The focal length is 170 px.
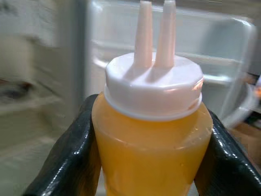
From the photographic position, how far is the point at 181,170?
0.060m

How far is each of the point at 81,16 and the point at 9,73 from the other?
2.485 feet

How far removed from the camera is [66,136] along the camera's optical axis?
59 millimetres

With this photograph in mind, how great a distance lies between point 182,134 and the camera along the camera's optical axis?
57 millimetres

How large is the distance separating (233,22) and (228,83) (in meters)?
0.132

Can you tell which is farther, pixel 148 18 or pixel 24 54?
pixel 24 54

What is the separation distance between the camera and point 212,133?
0.062 meters

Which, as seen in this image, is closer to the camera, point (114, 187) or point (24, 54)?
point (114, 187)

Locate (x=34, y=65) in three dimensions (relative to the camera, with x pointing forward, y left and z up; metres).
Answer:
(0.869, 0.506, 0.165)

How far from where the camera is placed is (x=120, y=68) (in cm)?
6.1

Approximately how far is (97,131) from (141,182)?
26 millimetres

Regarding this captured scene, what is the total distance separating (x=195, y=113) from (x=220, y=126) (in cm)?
1.1

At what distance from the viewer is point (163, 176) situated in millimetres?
60

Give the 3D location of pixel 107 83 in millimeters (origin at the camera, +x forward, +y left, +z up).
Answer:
(60, 8, 5)

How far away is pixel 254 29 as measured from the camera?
35.7 centimetres

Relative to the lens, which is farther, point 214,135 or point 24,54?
point 24,54

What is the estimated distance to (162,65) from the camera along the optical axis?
61mm
